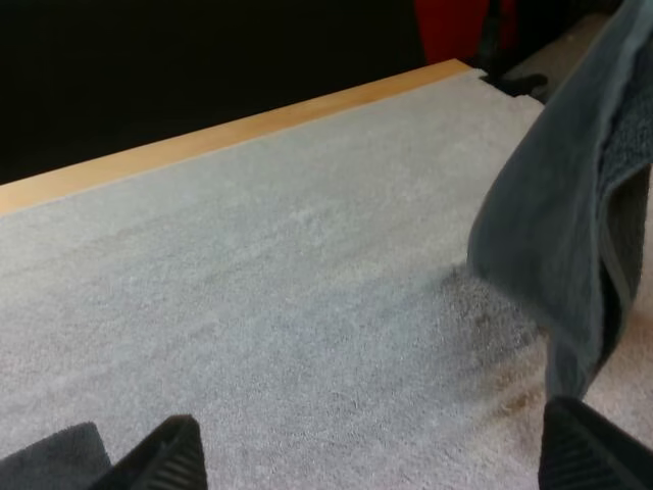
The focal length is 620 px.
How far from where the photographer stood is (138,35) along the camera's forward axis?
60.3 centimetres

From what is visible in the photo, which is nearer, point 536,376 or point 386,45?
point 536,376

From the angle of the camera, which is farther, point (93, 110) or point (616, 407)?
point (93, 110)

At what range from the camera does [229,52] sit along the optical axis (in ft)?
2.173

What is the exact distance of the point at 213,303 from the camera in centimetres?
43.4

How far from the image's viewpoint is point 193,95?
65.5 cm

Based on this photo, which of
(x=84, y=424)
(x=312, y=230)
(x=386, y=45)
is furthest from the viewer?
(x=386, y=45)

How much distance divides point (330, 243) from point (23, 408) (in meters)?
0.240

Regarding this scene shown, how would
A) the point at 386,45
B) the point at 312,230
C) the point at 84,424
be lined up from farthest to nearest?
the point at 386,45 > the point at 312,230 > the point at 84,424

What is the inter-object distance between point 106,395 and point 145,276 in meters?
0.098

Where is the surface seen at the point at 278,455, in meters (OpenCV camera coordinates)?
(-0.036, 0.116, 0.361)

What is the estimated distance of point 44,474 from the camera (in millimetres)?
322

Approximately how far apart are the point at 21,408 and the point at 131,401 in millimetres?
61

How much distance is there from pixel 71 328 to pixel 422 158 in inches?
13.95

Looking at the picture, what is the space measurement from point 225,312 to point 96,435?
12.0 centimetres

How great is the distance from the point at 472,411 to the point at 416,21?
0.552 meters

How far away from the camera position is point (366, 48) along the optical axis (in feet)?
2.493

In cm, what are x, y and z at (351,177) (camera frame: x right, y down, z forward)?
(1.0, -7.1, 56.1)

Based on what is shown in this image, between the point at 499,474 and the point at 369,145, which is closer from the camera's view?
the point at 499,474

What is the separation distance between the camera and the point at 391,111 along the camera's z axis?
0.652m

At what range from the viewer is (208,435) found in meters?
0.365

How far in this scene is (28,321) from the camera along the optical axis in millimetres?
409

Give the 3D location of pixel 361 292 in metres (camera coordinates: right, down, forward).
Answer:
(0.016, 0.028, 0.462)
